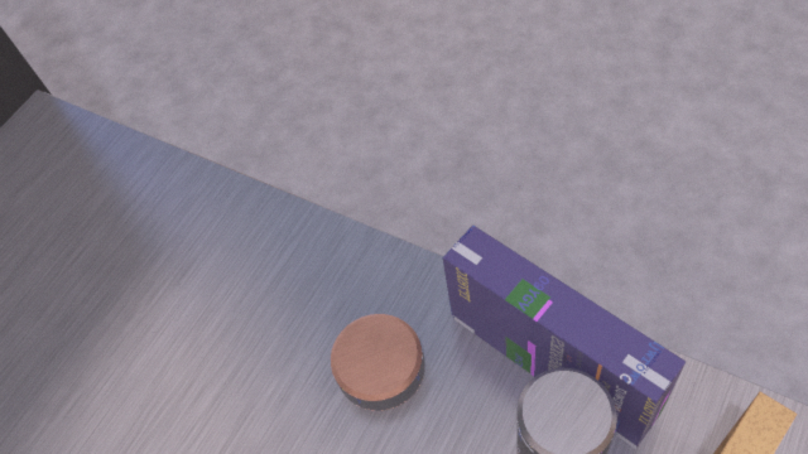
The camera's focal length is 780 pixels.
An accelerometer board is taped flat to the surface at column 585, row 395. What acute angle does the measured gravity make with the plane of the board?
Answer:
90°
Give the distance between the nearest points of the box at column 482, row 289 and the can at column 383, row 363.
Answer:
42 mm
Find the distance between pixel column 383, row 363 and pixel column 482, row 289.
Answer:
125 mm
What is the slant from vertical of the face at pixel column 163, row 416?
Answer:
90°
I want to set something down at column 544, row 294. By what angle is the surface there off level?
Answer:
0°
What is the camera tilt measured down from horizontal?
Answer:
57°
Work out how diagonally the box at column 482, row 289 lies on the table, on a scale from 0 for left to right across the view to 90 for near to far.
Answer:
41°
